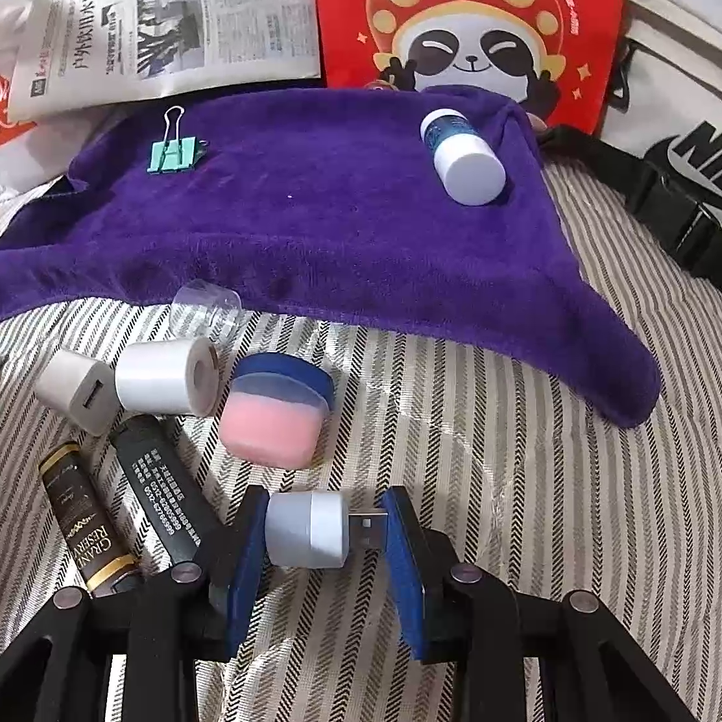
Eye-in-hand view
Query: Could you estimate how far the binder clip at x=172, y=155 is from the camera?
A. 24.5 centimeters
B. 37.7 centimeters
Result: A
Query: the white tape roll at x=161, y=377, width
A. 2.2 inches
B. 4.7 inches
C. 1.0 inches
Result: C
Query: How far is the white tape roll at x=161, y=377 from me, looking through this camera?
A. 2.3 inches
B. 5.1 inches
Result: B
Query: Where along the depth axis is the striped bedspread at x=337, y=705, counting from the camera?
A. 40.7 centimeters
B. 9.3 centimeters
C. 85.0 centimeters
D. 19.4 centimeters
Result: B
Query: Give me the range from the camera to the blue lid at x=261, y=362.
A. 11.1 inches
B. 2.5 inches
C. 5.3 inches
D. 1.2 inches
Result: C
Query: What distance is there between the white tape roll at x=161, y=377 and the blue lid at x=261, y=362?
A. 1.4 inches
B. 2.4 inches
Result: A
